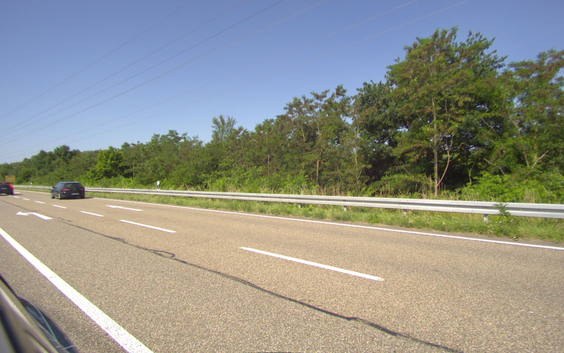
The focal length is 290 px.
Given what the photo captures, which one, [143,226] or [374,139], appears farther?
[374,139]

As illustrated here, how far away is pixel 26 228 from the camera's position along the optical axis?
9546 mm

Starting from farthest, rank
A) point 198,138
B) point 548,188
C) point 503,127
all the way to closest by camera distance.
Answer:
point 198,138 > point 503,127 > point 548,188

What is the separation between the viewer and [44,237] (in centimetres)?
773

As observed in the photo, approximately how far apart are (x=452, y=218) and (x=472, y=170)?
14758mm

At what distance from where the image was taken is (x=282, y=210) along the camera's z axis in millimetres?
11391

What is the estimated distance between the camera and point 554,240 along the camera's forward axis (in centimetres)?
618

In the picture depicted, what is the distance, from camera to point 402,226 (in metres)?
8.28

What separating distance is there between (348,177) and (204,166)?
15.3m

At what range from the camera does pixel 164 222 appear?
34.0 ft

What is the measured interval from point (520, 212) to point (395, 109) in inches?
562

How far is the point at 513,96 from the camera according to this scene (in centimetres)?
1645

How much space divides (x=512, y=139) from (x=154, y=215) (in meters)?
18.3

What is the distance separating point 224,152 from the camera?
31095 millimetres

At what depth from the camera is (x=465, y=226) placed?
290 inches

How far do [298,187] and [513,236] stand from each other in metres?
12.1

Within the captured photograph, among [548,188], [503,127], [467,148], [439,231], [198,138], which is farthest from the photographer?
[198,138]

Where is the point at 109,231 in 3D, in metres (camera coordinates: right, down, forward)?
(-4.83, 1.57, 8.42)

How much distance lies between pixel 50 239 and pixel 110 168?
143ft

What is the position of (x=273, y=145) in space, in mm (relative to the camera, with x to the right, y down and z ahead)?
(-388, -2588, 26351)

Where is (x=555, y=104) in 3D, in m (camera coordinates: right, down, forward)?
(14.74, -3.65, 15.53)

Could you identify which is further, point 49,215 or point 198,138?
point 198,138

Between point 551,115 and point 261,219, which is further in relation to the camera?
point 551,115
